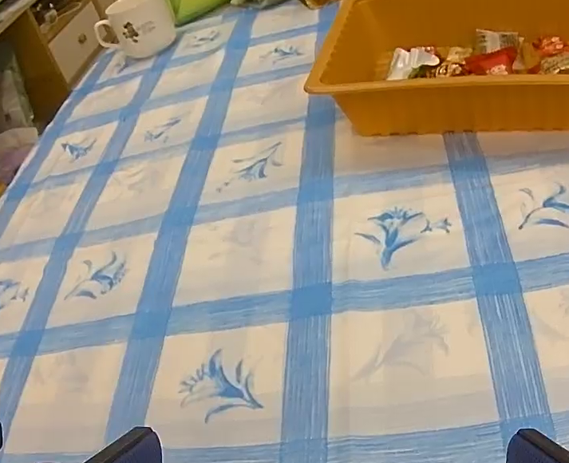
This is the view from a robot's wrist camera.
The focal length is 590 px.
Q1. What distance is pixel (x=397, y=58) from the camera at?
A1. 0.552 meters

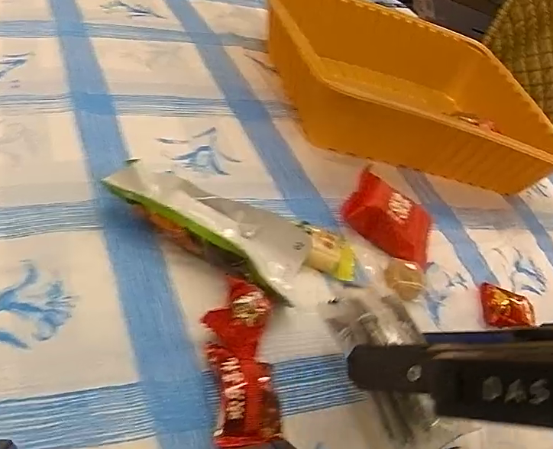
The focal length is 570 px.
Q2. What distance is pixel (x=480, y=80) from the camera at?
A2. 0.572 meters

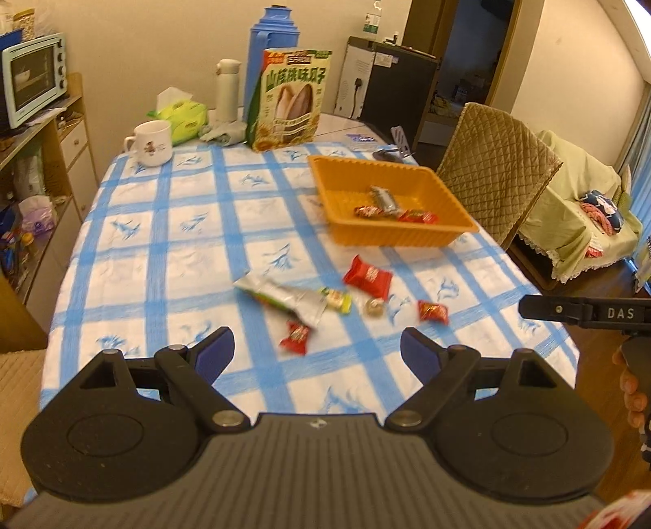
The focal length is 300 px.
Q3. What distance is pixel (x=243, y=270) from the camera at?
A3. 0.405 meters

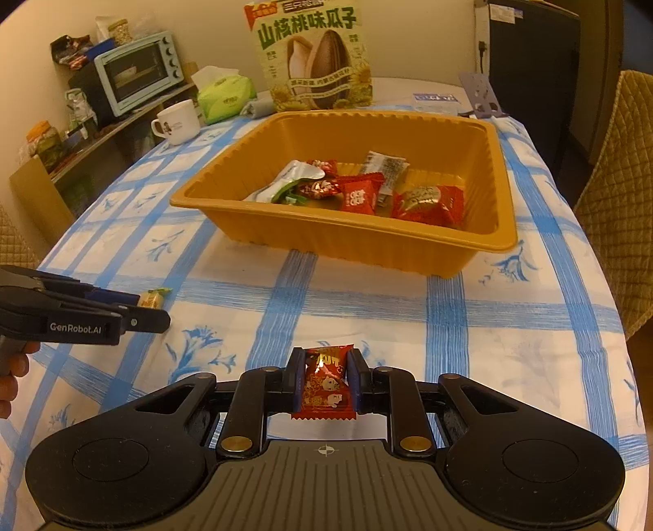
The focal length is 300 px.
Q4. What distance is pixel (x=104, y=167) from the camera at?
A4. 1.111 meters

